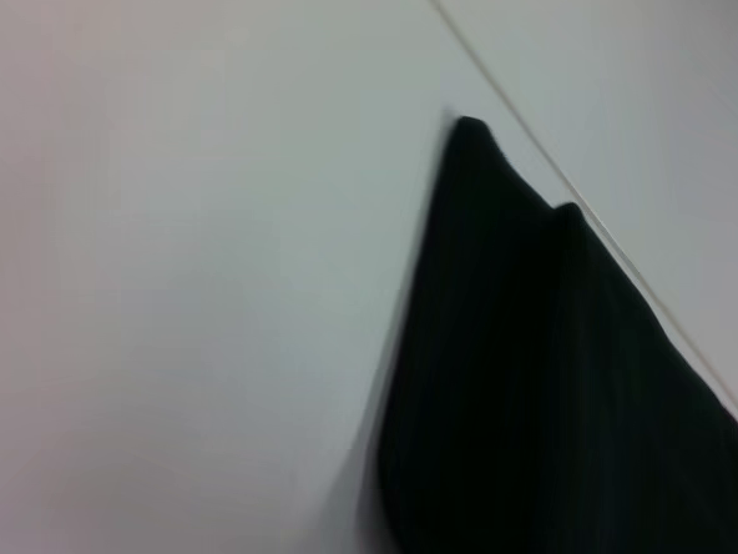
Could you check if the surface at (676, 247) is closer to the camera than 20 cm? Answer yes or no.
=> No.
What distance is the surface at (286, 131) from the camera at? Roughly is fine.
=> 21 cm.
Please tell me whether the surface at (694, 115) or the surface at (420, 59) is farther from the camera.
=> The surface at (694, 115).
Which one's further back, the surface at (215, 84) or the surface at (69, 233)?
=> The surface at (215, 84).
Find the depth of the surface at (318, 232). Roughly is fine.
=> 21 cm.
